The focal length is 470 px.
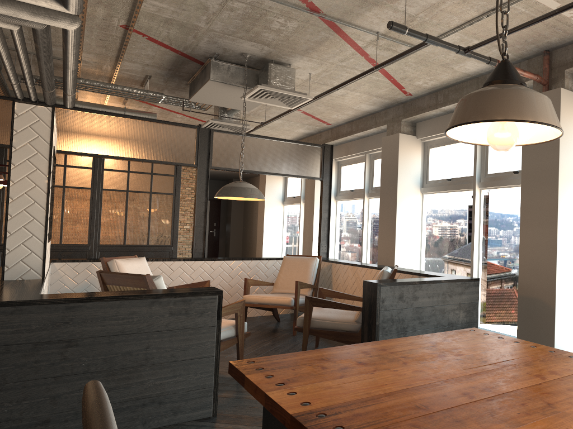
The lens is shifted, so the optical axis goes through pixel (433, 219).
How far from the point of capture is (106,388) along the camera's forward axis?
106 inches

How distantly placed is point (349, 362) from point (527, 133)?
0.99 metres

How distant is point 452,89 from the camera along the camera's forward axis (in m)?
5.82

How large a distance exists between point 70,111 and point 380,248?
4346 millimetres

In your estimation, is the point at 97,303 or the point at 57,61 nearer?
the point at 97,303

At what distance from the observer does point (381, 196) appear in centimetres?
691

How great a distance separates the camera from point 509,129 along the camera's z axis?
139 centimetres

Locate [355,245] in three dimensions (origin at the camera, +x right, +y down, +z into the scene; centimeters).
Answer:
(-144, 48, 849)

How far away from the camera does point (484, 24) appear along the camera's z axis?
4092mm

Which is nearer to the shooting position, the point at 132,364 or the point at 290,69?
the point at 132,364

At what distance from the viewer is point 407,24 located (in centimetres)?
414

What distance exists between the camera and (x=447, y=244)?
6.44m

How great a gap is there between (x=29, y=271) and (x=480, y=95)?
377 centimetres

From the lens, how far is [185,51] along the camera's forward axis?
4.93 meters

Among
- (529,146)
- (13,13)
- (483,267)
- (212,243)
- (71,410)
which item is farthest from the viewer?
(212,243)

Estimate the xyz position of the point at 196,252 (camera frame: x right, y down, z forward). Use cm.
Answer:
(-347, 48, 681)

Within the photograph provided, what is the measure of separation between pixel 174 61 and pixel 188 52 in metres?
0.43

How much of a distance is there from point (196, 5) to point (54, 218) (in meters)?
4.72

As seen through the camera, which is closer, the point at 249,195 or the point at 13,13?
the point at 13,13

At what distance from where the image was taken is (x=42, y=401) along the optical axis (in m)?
2.52

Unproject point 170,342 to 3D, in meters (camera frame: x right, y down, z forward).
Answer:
(-1.64, 0.77, 2.90)

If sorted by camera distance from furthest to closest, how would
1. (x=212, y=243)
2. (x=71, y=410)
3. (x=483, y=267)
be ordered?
(x=212, y=243) > (x=483, y=267) > (x=71, y=410)

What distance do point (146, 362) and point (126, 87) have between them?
4281 millimetres
